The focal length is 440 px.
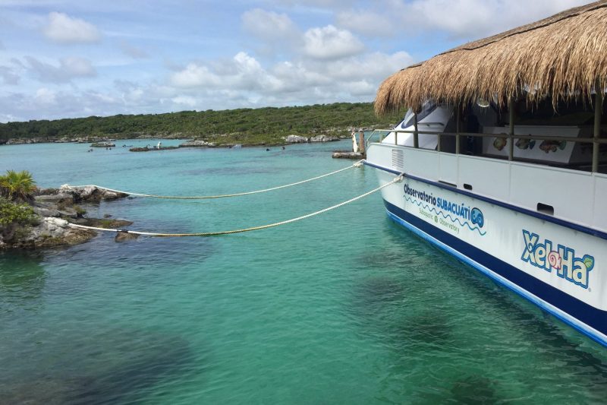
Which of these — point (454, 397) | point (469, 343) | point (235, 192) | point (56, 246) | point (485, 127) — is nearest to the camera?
point (454, 397)

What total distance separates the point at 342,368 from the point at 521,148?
649cm

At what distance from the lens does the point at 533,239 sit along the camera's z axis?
781 centimetres

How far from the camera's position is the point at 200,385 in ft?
21.3

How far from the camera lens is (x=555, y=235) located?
283 inches

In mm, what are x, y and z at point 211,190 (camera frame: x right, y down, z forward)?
(-5742, -756, 27688)

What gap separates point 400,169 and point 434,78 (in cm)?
411

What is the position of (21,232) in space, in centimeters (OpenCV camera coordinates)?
(-905, 95, 1427)

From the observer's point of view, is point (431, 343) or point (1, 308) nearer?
point (431, 343)

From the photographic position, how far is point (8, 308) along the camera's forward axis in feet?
31.7

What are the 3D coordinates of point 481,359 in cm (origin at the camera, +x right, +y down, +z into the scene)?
(267, 236, 668)

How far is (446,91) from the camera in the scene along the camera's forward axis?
30.8ft

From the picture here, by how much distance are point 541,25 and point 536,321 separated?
17.1ft

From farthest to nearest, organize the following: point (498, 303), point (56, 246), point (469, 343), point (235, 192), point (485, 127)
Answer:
point (235, 192) → point (56, 246) → point (485, 127) → point (498, 303) → point (469, 343)

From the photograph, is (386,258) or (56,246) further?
(56,246)

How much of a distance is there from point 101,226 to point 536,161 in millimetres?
14496

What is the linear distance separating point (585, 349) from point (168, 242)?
11.7m

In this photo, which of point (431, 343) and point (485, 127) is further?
point (485, 127)

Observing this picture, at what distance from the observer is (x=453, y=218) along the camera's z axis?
1076cm

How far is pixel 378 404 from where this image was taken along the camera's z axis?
19.3ft

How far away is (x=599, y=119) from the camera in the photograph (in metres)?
6.56

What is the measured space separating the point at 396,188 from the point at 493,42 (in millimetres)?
6255

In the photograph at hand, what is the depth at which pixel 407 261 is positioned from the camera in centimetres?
1144
